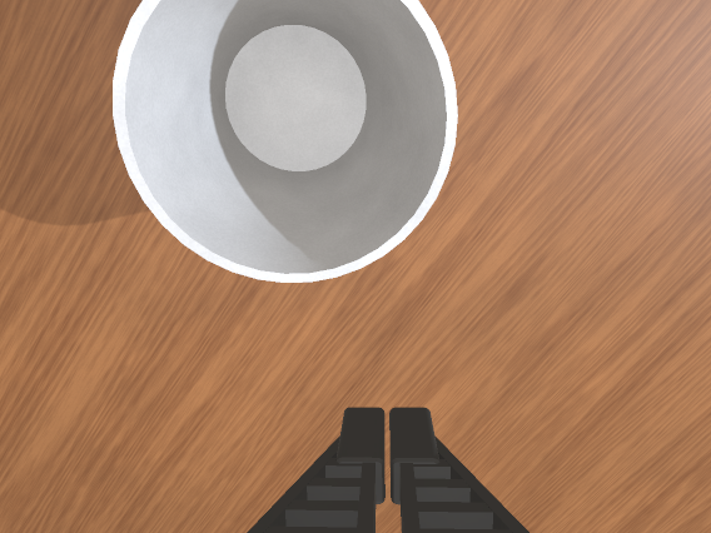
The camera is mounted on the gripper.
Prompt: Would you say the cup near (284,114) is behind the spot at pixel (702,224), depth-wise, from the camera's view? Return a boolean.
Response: false

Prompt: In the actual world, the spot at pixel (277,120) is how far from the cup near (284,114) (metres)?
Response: about 0.004 m

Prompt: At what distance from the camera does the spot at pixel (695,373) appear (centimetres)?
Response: about 28.0 cm

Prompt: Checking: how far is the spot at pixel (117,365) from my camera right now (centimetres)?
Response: about 24.4 cm

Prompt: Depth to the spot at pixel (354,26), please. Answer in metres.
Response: about 0.161 m

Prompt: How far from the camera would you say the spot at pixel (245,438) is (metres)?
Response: about 0.269 m

